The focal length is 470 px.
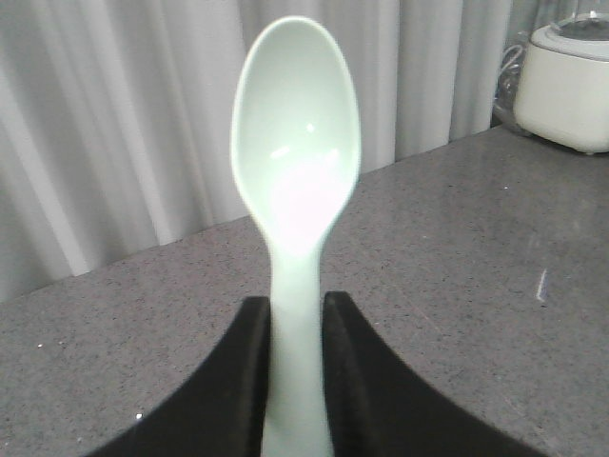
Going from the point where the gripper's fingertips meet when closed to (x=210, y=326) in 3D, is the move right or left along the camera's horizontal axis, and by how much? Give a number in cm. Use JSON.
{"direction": "left", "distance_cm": 10.1}

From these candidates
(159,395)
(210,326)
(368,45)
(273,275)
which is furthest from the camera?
(368,45)

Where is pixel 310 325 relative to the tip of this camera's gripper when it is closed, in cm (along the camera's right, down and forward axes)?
(0.4, -0.3, -1.0)

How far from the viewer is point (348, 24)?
2.376ft

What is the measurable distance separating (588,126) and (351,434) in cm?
83.7

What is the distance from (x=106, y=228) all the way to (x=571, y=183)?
28.30 inches

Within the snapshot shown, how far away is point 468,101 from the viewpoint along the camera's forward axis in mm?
913

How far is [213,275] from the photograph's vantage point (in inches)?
25.98

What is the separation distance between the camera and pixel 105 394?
0.520 m

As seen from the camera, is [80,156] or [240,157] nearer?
[240,157]

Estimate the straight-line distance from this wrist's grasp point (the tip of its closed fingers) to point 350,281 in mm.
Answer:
508

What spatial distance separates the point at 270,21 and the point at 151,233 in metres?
0.362

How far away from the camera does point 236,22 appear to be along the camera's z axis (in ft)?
2.007

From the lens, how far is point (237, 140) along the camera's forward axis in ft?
0.475

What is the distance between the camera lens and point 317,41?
147 millimetres

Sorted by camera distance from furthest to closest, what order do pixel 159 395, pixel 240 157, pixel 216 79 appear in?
pixel 216 79, pixel 159 395, pixel 240 157

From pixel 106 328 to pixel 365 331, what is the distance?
57.7 cm

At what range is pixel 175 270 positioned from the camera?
677 millimetres

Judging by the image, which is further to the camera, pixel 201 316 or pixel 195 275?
pixel 195 275

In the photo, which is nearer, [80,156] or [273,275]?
[273,275]

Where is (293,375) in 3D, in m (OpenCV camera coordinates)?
(0.000, 0.037, 0.106)

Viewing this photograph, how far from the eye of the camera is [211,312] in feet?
1.975

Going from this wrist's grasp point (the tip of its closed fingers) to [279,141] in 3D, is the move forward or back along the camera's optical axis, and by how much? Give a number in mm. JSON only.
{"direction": "forward", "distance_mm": 50}

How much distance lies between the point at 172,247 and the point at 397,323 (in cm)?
35.8

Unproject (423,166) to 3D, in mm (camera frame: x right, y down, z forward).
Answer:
(231, -77, 836)

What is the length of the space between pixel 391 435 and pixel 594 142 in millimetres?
862

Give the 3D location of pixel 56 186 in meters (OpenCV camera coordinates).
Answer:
(-0.309, -0.031, 0.624)
